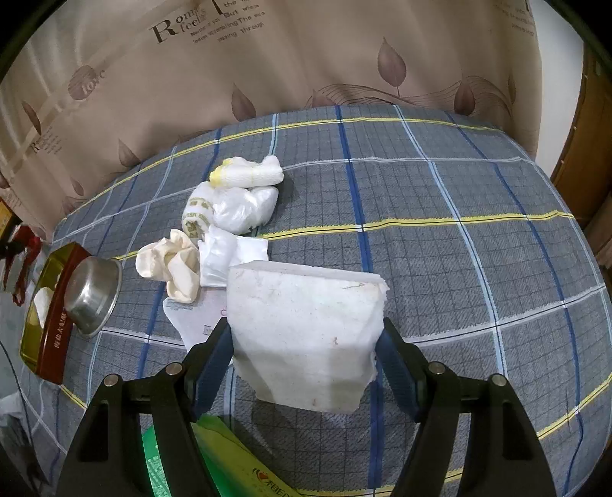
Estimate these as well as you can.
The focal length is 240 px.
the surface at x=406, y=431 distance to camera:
11.3cm
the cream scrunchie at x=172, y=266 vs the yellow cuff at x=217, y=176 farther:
The yellow cuff
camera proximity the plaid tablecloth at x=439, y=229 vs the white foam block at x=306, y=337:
The white foam block
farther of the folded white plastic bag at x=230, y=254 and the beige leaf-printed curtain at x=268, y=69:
The beige leaf-printed curtain
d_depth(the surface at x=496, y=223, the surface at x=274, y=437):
5.9cm
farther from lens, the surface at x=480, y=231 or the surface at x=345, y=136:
The surface at x=345, y=136
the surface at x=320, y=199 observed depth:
24.3cm
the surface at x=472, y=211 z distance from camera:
20.0cm
